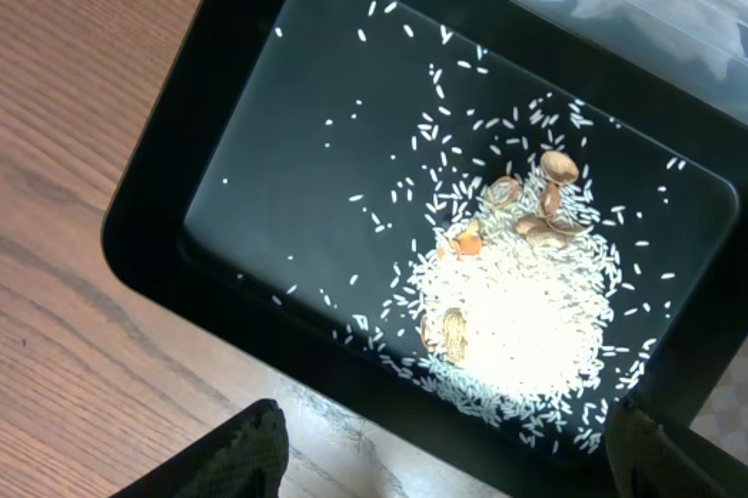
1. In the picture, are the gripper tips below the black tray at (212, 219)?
Yes.
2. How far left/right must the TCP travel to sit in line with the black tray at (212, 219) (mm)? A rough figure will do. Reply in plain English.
Seen from the wrist camera, the black tray is offset from the fingertips by 121 millimetres to the left.
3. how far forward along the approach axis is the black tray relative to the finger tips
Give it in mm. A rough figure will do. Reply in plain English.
The fingertips would draw level with the black tray after a forward move of 158 millimetres.
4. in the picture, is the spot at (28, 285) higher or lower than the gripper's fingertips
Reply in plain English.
In the picture, the spot at (28, 285) appears higher than the gripper's fingertips.
